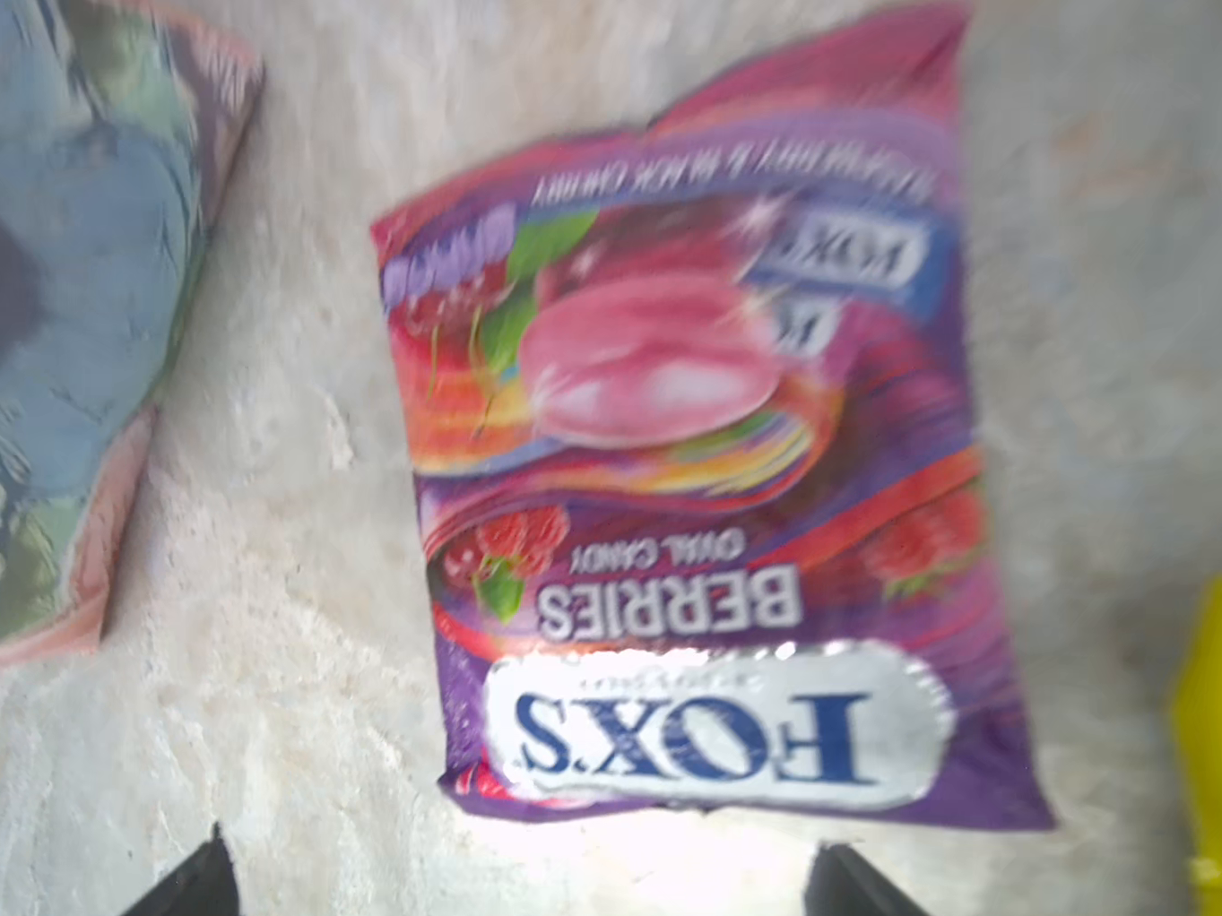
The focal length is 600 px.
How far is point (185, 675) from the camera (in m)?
0.22
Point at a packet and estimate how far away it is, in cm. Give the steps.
Pixel: (675, 315)
Edges: (416, 475), (971, 417)
Span in pixels = √((971 − 416)² + (475 − 417)²) = 558 px
True span ≈ 11.5 cm
Depth = focal length × true span / span in pixels = 600 × 11.5 / 558 = 12.4 cm
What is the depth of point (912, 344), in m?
0.10
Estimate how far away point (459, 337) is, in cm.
14.3
